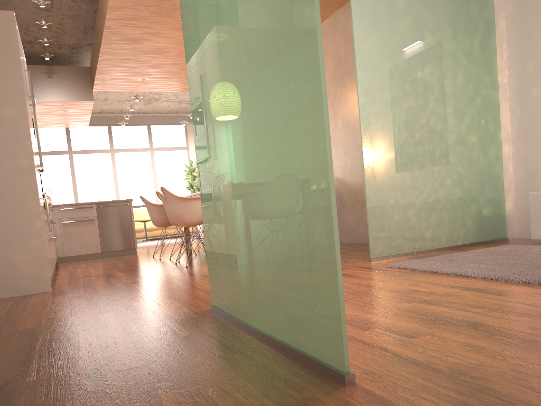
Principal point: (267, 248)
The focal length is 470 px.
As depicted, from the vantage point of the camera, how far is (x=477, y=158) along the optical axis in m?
4.27

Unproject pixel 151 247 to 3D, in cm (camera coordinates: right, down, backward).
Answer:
(-226, -1, -913)

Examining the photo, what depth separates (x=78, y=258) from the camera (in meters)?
7.25

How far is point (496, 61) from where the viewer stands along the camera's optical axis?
14.2 feet

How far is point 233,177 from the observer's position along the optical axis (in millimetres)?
1951

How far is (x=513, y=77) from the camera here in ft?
14.4

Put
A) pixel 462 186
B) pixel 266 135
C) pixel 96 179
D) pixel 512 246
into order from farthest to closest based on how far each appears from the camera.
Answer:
pixel 96 179, pixel 462 186, pixel 512 246, pixel 266 135

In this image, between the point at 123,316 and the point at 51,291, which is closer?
the point at 123,316

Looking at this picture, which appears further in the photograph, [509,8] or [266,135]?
[509,8]

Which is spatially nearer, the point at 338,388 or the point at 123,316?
the point at 338,388

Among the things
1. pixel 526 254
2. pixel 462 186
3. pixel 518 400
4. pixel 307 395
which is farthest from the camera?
pixel 462 186

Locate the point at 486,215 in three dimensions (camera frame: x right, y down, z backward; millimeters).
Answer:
(2047, -301, -4344)

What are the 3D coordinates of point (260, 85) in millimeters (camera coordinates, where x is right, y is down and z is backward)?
(-23, -555, -1594)

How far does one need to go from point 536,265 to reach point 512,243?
1.50 metres

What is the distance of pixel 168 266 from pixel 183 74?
3791mm

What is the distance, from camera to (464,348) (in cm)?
150

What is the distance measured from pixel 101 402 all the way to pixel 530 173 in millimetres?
4356

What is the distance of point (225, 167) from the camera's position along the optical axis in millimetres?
2023

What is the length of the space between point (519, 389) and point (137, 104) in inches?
459

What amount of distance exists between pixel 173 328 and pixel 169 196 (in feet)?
9.64

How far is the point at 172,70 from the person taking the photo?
7192 mm

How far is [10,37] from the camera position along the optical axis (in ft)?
12.2

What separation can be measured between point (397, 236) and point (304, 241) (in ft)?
8.88
